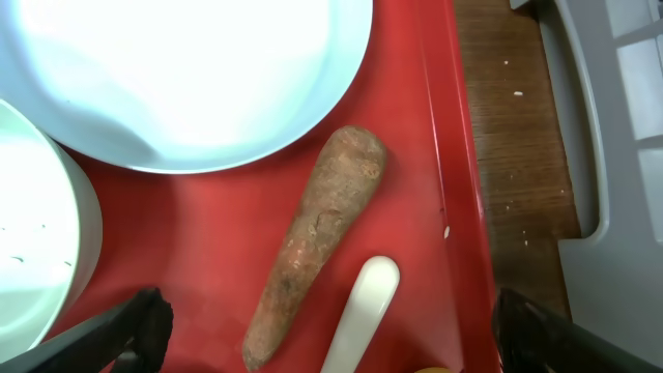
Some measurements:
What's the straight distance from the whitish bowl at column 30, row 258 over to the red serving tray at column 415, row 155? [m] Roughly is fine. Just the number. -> 0.20
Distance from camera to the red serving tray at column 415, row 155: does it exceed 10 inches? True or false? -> False.
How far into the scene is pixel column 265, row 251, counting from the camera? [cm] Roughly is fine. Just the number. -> 17
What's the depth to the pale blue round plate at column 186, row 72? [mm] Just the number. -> 172
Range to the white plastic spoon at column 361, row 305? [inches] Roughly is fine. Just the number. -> 7
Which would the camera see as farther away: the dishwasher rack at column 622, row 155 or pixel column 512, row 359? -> dishwasher rack at column 622, row 155
